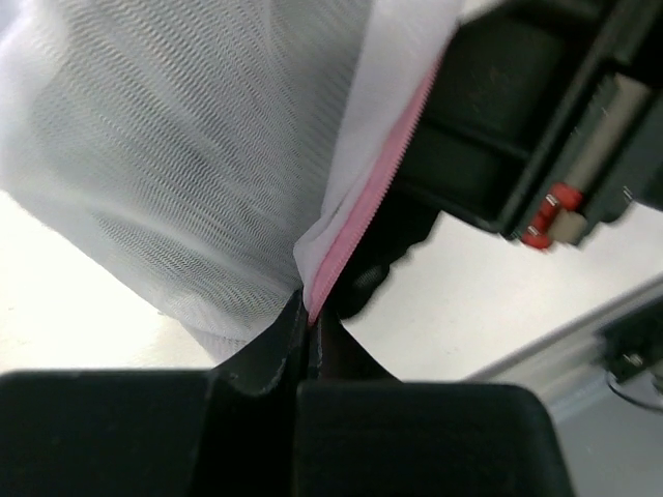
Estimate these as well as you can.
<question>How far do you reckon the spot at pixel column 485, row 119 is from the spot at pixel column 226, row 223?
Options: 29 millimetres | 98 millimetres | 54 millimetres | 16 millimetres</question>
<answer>98 millimetres</answer>
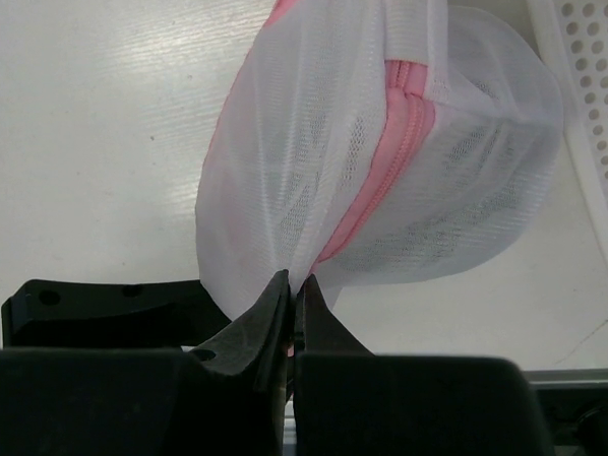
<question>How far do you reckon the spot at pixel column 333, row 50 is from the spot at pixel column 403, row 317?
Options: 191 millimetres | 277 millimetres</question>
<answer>277 millimetres</answer>
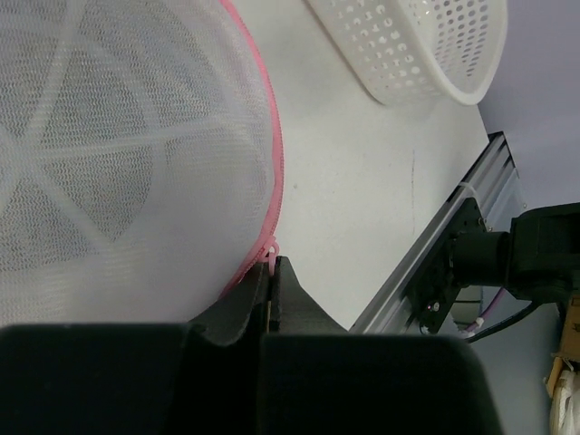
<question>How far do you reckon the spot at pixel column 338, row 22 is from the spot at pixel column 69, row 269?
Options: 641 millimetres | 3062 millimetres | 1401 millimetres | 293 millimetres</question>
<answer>293 millimetres</answer>
